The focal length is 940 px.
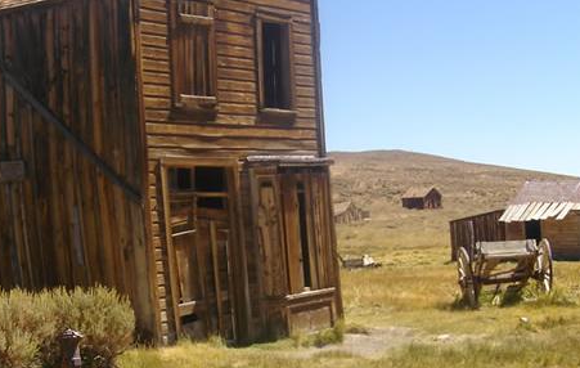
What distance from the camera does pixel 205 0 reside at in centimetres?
1477

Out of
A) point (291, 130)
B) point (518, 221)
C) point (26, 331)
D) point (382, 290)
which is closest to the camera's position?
point (26, 331)

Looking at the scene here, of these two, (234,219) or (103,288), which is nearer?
(103,288)

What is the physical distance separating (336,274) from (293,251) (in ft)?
4.39

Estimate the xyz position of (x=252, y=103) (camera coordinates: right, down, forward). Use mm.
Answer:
(-620, -1338, 15621)

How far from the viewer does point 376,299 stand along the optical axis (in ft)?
72.8

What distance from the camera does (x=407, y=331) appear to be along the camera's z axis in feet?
54.0

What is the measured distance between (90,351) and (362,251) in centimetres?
3948

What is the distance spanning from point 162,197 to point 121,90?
1.66 meters

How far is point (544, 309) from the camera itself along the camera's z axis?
60.9 ft

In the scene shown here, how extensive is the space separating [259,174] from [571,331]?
5.62 metres

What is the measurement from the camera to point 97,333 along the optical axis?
10941 millimetres

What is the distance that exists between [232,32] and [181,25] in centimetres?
117

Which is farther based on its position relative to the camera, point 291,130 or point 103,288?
point 291,130

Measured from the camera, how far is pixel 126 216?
1367cm

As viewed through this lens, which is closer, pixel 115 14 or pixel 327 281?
pixel 115 14

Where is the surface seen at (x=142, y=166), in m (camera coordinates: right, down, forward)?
(-2.11, -0.25, 13.48)

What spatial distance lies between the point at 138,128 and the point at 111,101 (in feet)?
2.18

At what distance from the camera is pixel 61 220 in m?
14.3

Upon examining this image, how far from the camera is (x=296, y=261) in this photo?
16.0 m

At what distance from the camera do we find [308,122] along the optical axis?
16.7 m

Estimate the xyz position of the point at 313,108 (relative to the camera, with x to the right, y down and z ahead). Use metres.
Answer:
(0.42, -1.35, 16.85)

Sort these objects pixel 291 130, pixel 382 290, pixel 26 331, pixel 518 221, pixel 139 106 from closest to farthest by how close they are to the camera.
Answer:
pixel 26 331 → pixel 139 106 → pixel 291 130 → pixel 382 290 → pixel 518 221
